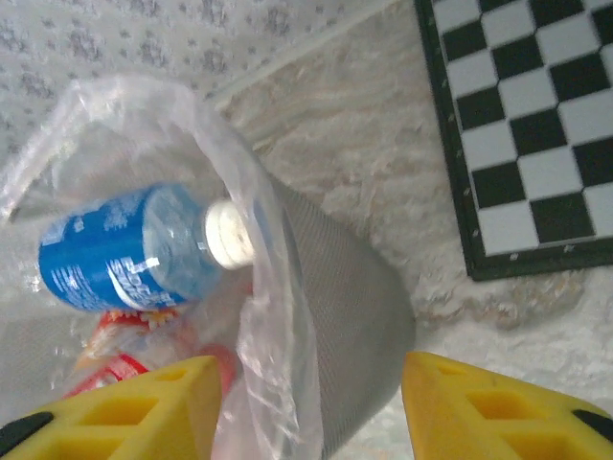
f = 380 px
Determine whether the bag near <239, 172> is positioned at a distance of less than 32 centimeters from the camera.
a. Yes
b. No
a
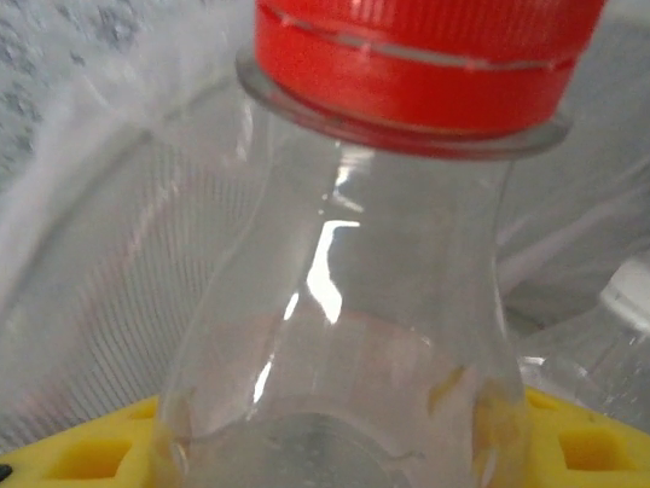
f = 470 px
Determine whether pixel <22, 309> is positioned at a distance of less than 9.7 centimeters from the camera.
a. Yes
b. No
b
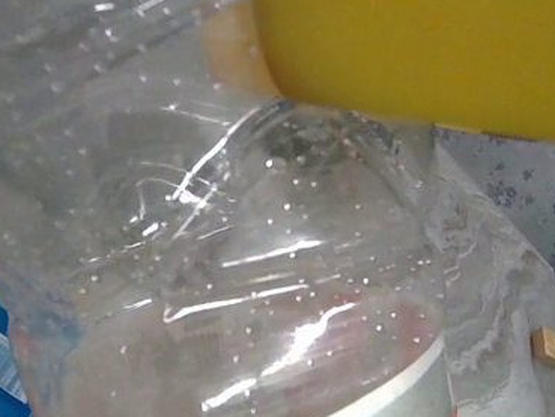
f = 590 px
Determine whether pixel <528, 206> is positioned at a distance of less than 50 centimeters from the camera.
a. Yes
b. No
b
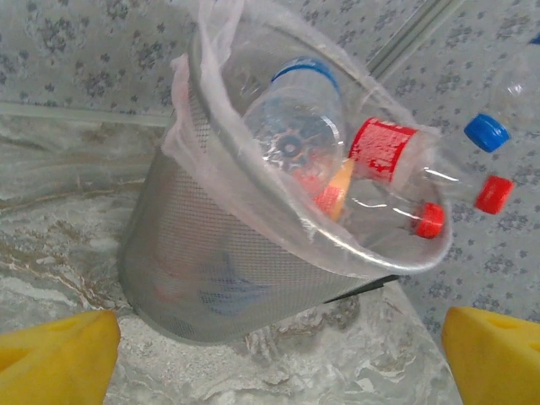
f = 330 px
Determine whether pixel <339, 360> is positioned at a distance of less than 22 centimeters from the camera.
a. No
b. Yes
a
